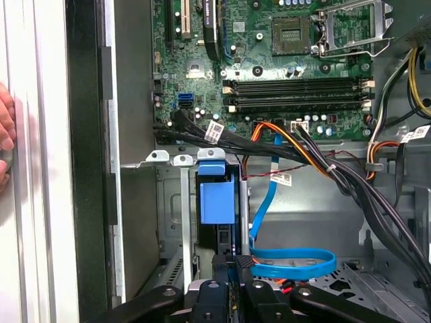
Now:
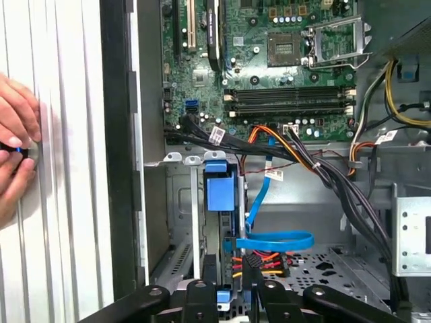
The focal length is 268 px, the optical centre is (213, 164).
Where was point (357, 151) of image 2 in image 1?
[376, 152]
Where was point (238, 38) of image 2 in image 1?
[238, 24]
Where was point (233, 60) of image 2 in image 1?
[233, 48]
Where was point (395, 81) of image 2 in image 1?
[418, 72]
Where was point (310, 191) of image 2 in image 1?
[322, 198]
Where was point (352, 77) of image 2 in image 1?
[369, 67]
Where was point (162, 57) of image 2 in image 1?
[152, 45]
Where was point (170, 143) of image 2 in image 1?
[161, 143]
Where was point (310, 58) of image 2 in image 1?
[321, 45]
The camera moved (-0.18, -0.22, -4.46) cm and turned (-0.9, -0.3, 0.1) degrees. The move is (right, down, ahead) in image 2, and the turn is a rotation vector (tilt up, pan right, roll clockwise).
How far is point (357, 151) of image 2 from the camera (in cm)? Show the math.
In image 1: (376, 152)
Lens distortion: small
Corrected for the turn = (376, 152) rotated by (0.9, 0.3, -0.1) degrees = (378, 147)
Parallax in x = 378 - 357 = 21 px
Pixels from centre = 378 - 213 = 165 px
Depth = (focal length * move right - pixels from centre * move ahead) / parallax = (268 * (-0.18) - 165 * (-4.46)) / 21 = (-48.24 - (-735.9)) / 21 = 687.66 / 21 = 32.7 cm
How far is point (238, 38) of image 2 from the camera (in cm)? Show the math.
In image 1: (238, 24)
Lens distortion: small
Corrected for the turn = (238, 24) rotated by (0.9, 0.3, -0.1) degrees = (239, 18)
Parallax in y = 18 - 38 = -20 px
Pixels from centre = 18 - 164 = -146 px
Depth = (focal length * move down - pixels from centre * move ahead) / parallax = (268 * (-0.22) - (-146) * (-4.46)) / (-20) = (-58.96 - 651.16) / (-20) = -710.12 / (-20) = 35.5 cm
